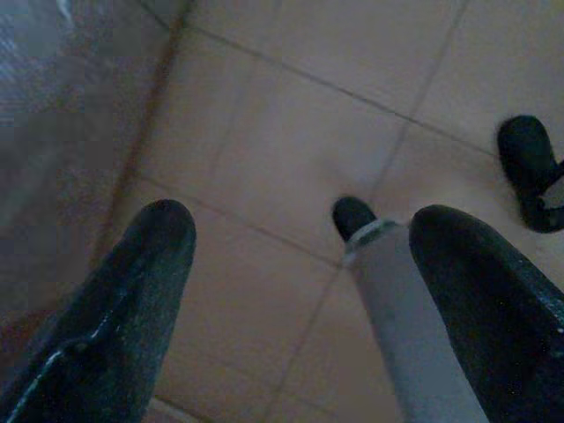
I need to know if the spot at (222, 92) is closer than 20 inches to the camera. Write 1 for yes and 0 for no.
0
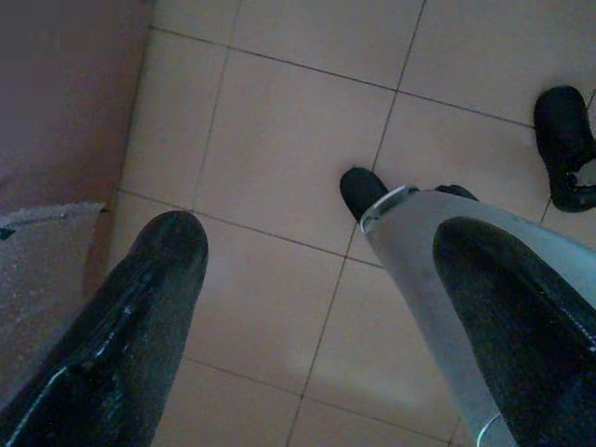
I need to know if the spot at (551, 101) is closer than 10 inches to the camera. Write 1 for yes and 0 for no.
0
